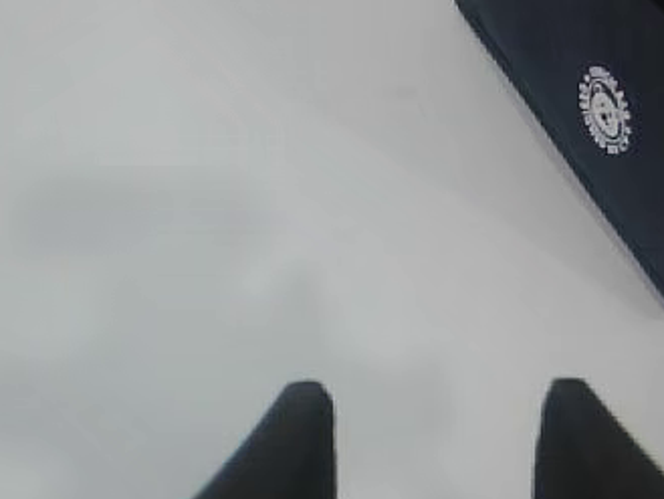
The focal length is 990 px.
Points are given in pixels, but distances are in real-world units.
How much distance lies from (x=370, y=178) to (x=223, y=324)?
95 mm

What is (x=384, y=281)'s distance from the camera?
421 mm

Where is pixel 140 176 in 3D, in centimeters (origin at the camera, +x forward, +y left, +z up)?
(46.6, 8.8, 3.4)

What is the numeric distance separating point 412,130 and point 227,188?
9.1 centimetres

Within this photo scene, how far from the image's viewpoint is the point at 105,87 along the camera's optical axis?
50.0 centimetres

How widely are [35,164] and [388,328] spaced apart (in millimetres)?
188

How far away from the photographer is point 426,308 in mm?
412

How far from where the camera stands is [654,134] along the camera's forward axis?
35.2 cm

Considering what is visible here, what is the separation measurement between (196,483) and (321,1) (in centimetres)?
26.3

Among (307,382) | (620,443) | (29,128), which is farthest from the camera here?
(29,128)

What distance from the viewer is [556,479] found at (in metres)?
0.102

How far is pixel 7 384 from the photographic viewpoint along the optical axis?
0.412 metres

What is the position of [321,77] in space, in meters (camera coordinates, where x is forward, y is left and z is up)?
(0.490, 0.005, 0.085)

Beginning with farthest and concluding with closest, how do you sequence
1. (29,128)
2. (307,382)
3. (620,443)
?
(29,128) > (307,382) > (620,443)

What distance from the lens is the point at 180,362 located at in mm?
410

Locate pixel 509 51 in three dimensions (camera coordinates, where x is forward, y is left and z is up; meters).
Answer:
(0.453, -0.082, 0.092)

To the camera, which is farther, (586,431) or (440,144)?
(440,144)

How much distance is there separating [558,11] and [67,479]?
0.261 metres

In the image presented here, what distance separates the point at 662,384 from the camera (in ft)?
1.255

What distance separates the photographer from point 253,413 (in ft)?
1.295

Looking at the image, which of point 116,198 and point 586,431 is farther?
point 116,198

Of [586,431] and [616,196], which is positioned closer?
[586,431]

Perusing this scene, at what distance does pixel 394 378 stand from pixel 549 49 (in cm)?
15.2
